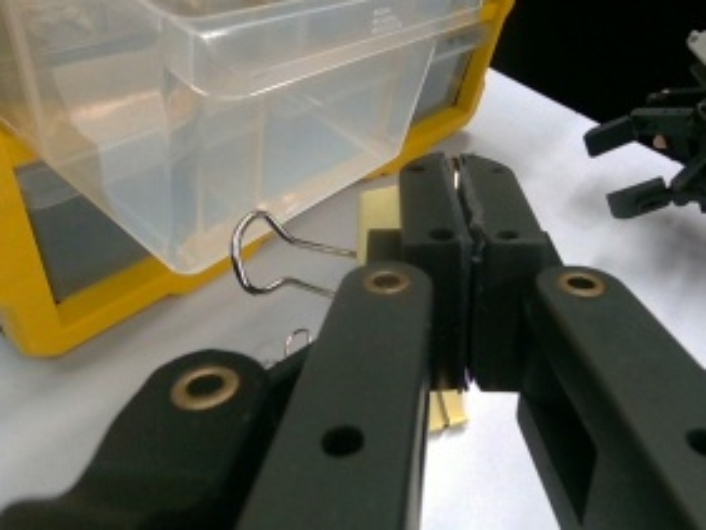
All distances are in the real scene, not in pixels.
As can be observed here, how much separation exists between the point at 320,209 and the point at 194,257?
225 millimetres

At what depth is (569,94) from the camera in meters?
1.021

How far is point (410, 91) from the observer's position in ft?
0.690

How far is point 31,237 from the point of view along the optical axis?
0.220m

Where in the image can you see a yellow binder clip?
(383, 209)

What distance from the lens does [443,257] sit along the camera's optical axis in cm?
8.9

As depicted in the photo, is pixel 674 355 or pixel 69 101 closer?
pixel 674 355

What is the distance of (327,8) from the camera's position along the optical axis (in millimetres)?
130

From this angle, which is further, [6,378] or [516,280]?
[6,378]

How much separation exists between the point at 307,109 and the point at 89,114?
59 mm

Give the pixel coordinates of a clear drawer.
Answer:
(247, 76)

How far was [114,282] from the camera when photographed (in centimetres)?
28.1

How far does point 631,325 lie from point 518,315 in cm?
2.4

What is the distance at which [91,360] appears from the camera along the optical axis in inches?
10.98

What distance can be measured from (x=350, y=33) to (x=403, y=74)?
0.065 m

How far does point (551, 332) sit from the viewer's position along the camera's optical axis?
73 mm

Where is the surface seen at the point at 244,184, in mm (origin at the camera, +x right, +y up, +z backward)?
(-31, 24, -165)

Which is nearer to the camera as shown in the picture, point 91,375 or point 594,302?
point 594,302

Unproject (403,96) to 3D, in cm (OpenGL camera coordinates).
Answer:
(2.0, 6.5, -20.9)
